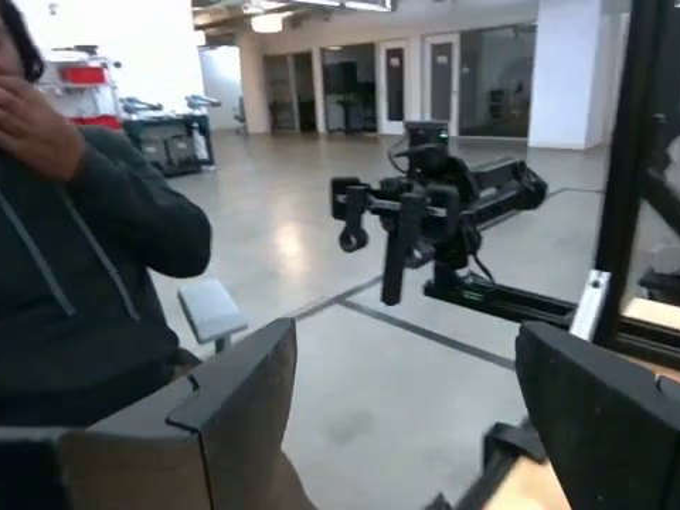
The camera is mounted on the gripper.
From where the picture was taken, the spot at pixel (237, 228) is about 4.01 m away.
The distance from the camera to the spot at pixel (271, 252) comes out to 3.40 m.
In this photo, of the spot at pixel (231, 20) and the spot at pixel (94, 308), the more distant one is the spot at pixel (231, 20).
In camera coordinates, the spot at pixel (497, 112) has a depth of 5.65 m.
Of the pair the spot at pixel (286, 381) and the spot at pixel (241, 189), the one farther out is the spot at pixel (241, 189).
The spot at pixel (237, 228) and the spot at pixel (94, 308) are 3.46 m apart.
